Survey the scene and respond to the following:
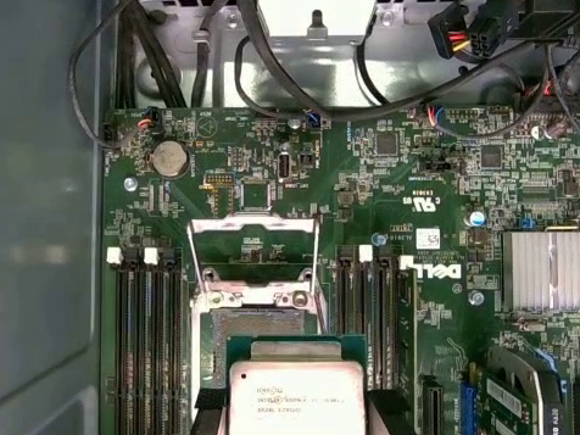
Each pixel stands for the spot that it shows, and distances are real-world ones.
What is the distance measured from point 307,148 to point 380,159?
0.04 metres

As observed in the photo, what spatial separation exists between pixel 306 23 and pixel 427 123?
0.11 m

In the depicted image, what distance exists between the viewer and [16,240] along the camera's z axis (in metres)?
0.18

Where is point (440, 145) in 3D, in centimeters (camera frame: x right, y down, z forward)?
(8.4, -4.1, 27.5)

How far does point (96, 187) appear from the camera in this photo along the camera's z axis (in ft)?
0.88

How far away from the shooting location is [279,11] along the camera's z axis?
0.19 metres

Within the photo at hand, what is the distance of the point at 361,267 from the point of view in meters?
0.27

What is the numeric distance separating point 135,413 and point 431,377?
0.17 metres

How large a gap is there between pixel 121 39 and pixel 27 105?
115mm

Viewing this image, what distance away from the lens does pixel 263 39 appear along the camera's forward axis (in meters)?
0.20

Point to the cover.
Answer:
(251, 223)

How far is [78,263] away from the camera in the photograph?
0.25 meters

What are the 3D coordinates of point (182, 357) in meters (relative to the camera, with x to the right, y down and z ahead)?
(-0.061, 0.079, 0.271)

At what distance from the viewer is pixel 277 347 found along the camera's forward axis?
0.15 m

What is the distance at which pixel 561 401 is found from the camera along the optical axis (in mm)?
206
